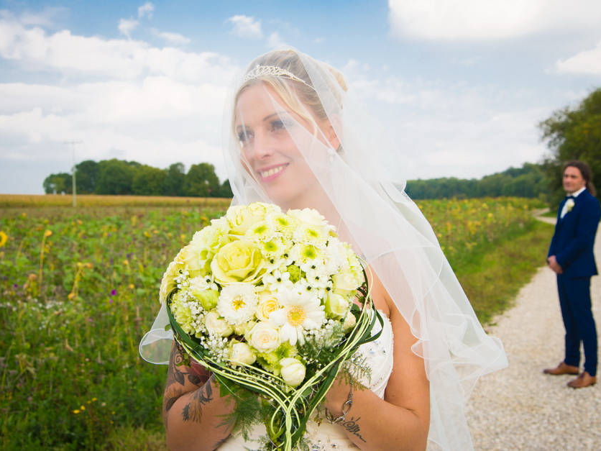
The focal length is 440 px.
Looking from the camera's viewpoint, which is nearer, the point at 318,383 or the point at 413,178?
the point at 318,383

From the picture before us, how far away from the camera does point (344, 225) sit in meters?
2.04

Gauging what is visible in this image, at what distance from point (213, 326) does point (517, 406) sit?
447 centimetres

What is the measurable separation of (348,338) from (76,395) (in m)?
3.35

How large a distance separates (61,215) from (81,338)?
6.30 m

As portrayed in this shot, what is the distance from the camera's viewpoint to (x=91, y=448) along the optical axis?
3.10 meters

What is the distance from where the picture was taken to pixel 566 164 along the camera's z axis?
5579 mm

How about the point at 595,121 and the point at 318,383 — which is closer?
the point at 318,383

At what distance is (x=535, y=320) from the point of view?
7.19 metres

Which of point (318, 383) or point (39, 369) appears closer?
point (318, 383)

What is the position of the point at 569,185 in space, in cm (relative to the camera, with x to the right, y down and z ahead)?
(331, -49, 542)

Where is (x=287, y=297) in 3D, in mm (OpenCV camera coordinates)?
(-32, 184, 1130)

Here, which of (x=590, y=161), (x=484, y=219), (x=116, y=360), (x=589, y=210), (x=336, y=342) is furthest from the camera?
(x=590, y=161)

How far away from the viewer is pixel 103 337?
4.62m

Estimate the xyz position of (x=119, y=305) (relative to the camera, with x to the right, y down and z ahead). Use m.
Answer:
(-2.08, 0.92, 5.06)

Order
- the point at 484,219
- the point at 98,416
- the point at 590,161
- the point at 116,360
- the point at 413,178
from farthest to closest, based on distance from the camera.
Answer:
the point at 590,161, the point at 484,219, the point at 116,360, the point at 98,416, the point at 413,178

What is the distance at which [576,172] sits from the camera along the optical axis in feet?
17.8

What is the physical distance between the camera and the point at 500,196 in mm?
33263

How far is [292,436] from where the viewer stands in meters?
1.18

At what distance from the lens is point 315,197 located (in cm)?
213

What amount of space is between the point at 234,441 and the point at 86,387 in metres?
2.70

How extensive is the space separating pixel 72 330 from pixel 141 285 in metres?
1.45

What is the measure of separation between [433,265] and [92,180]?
872 centimetres
